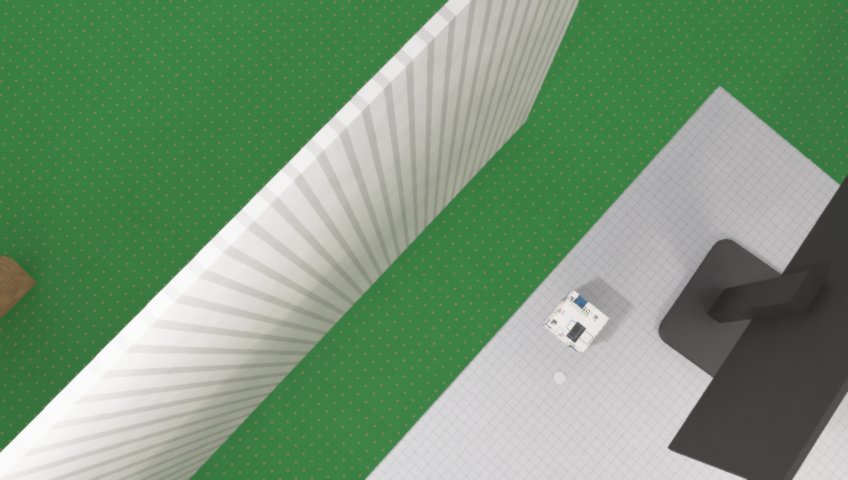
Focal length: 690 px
the box_width: 3 in
deeper of the monitor and the box: the box
straight-line distance the monitor at pixel (771, 356) to the box at pixel (576, 321): 12 in
